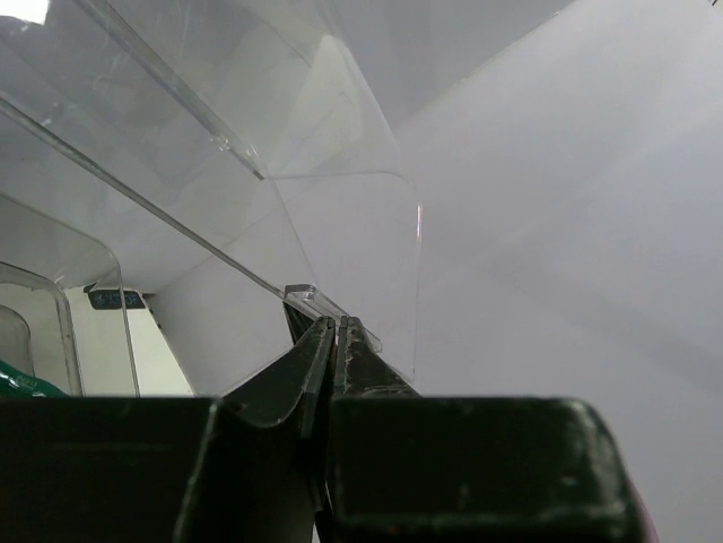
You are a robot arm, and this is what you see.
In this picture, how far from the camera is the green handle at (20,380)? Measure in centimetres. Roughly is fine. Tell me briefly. The depth at the green handle at (20,380) is 28 cm.
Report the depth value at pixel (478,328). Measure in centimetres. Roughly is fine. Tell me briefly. The picture puts pixel (478,328) at a depth of 66 cm.
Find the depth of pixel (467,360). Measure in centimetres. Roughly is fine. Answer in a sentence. Seen from the camera, pixel (467,360) lies at a depth of 66 cm.
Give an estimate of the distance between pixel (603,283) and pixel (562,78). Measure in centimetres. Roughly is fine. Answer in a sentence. A string stretched from pixel (603,283) to pixel (562,78) would measure 32 cm.
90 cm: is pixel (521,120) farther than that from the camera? No.
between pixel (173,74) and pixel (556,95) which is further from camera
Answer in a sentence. Out of pixel (173,74) and pixel (556,95), the one further from the camera is pixel (556,95).
